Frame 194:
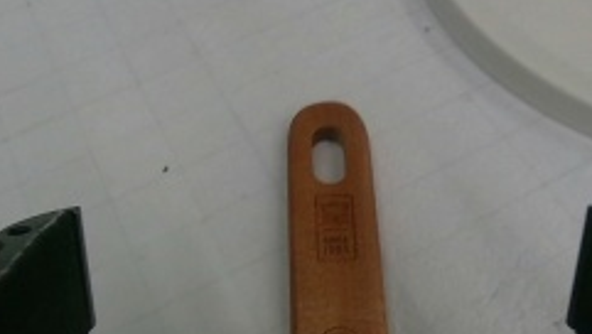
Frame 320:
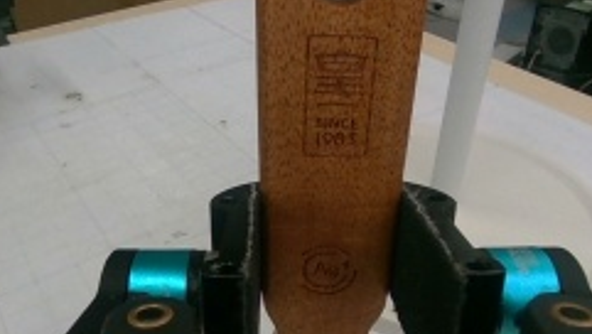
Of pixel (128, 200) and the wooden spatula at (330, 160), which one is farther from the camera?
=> Pixel (128, 200)
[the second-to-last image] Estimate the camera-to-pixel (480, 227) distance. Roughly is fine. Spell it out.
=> Fifteen centimetres
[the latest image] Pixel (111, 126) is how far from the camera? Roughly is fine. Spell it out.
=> Forty-five centimetres
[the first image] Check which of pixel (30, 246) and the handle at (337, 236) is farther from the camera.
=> The handle at (337, 236)
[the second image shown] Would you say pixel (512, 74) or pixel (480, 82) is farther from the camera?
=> Pixel (512, 74)
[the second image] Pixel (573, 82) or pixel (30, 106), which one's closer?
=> Pixel (30, 106)
